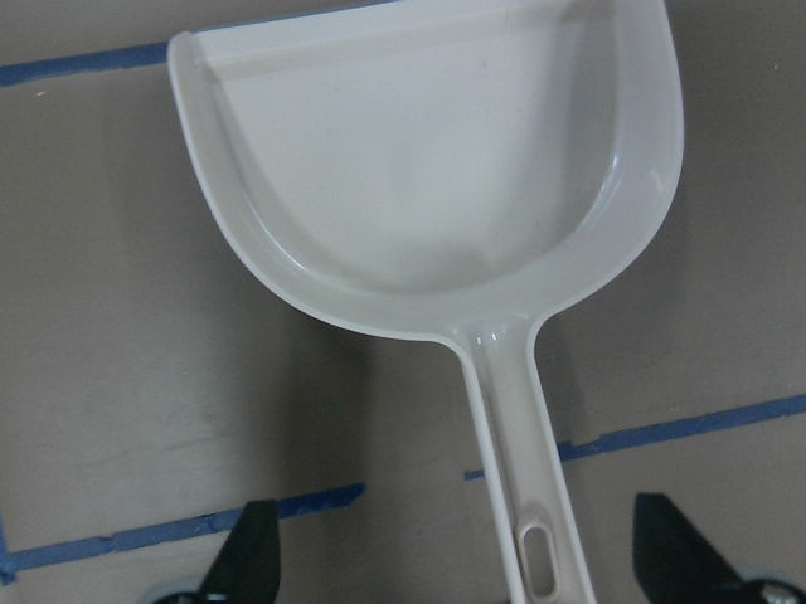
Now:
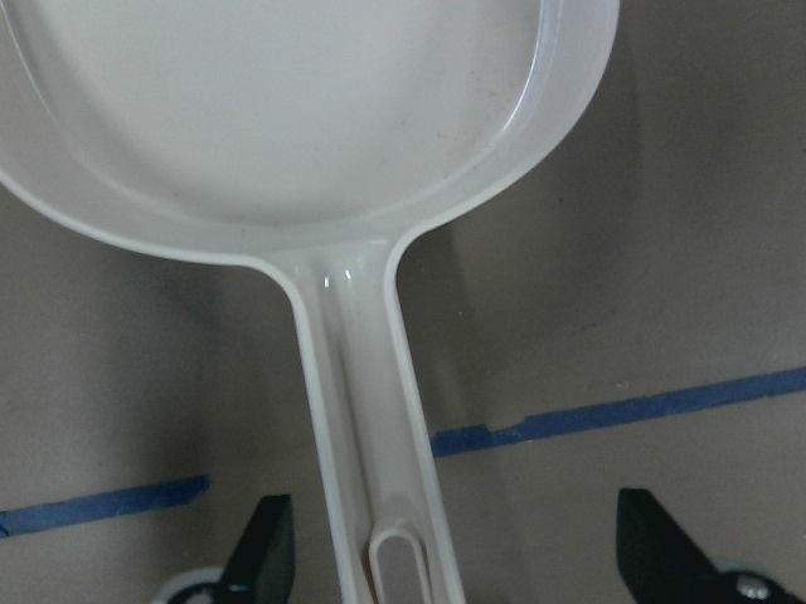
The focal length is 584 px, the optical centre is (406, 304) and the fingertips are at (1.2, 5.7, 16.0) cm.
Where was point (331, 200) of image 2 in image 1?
[459, 274]
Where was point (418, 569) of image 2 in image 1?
[551, 552]
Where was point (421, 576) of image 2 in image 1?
[552, 557]
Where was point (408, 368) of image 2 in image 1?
[540, 410]
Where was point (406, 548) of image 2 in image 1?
[542, 537]
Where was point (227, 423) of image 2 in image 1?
[377, 444]
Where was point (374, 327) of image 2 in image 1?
[517, 378]
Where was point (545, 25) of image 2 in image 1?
[619, 140]
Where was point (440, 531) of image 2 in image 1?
[571, 524]
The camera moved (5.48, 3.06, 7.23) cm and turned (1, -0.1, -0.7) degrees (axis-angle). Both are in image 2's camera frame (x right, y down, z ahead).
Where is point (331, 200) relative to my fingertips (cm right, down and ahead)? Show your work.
In image 1: (459, 274)
Lens distortion: small
With the camera's turn undone = (459, 274) rotated by (-1, 0.1, 0.7) degrees = (460, 285)
Disparity in x = 460 − 331 = 129 px
Pixels from centre = 460 − 406 = 54 px
Depth = (focal length × move right − pixels from centre × move ahead) / disparity = (584 × 5.48 − 54 × 7.23) / 129 = (3200.32 − 390.42) / 129 = 2809.9 / 129 = 21.8 cm
Right of the camera = (x − centre x) × depth / focal length = (331 − 406) × 21.8 / 584 = -2.8 cm
Down from the camera = (y − centre y) × depth / focal length = (200 − 304) × 21.8 / 584 = -3.9 cm
From the fingertips = (right, down, depth) − fingertips = (-2.8, -3.9, 21.8) − (1.2, 5.7, 16.0) = (-4.0, -9.6, 5.8) cm
Between the fingers? no
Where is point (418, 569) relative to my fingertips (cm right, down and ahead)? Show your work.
In image 1: (551, 552)
Lens distortion: small
With the camera's turn undone = (551, 552) rotated by (-1, 0.1, 0.7) degrees = (550, 566)
Disparity in x = 550 − 418 = 132 px
Pixels from centre = 550 − 406 = 144 px
Depth = (focal length × move right − pixels from centre × move ahead) / disparity = (584 × 5.48 − 144 × 7.23) / 132 = (3200.32 − 1041.12) / 132 = 2159.2 / 132 = 16.4 cm
Right of the camera = (x − centre x) × depth / focal length = (418 − 406) × 16.4 / 584 = 0.3 cm
Down from the camera = (y − centre y) × depth / focal length = (569 − 304) × 16.4 / 584 = 7.4 cm
From the fingertips = (right, down, depth) − fingertips = (0.3, 7.4, 16.4) − (1.2, 5.7, 16.0) = (-0.9, 1.7, 0.4) cm
Between the fingers? maybe
